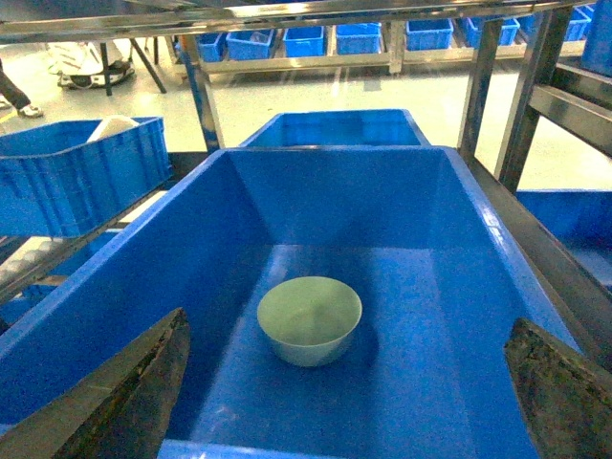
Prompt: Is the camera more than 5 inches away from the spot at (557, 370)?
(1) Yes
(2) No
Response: (2) No

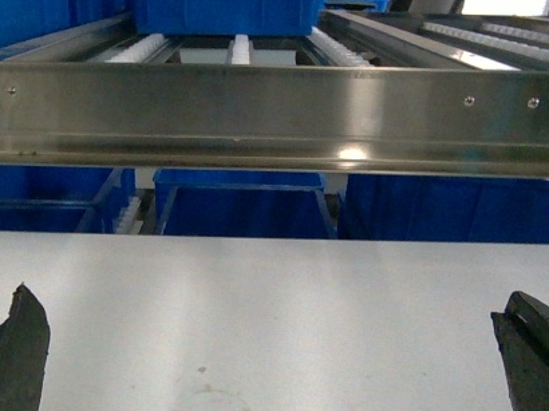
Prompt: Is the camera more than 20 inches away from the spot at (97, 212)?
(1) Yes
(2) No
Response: (1) Yes

